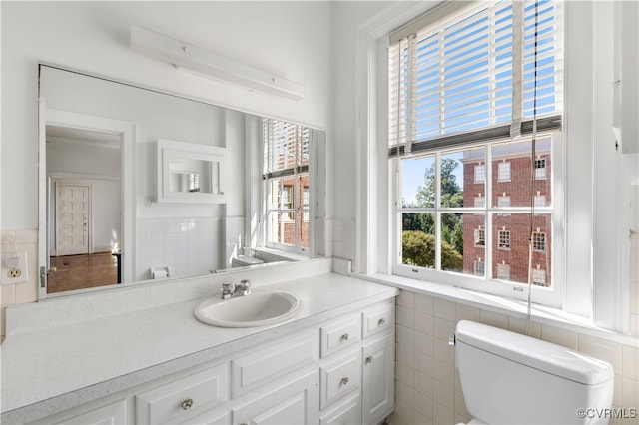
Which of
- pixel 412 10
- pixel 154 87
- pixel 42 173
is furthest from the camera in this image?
pixel 412 10

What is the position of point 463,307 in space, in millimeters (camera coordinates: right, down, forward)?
(671, 443, 1384)

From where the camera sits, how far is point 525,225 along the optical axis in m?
1.34

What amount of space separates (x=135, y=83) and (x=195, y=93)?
0.26 m

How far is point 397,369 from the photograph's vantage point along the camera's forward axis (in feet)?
5.42

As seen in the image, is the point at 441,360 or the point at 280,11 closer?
the point at 441,360

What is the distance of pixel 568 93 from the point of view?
45.7 inches

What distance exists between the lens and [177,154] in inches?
56.1

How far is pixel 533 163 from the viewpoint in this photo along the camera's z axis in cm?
123

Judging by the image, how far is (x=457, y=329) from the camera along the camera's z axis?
123 centimetres

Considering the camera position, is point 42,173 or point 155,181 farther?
point 155,181

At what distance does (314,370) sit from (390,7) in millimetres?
1930

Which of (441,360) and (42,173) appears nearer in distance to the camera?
(42,173)

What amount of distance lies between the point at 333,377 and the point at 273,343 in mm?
400

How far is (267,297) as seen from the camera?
4.92ft

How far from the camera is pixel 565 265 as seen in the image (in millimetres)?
1192

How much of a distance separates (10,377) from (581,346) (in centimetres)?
178

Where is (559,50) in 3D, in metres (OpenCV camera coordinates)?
(0.98, -0.66, 1.22)

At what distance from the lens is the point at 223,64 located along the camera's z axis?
4.68ft

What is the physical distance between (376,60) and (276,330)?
1699 millimetres

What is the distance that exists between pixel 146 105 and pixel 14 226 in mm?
672

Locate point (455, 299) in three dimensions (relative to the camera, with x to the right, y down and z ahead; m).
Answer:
(0.64, 0.41, 1.39)

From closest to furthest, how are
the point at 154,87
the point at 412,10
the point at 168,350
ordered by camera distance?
the point at 168,350 → the point at 154,87 → the point at 412,10
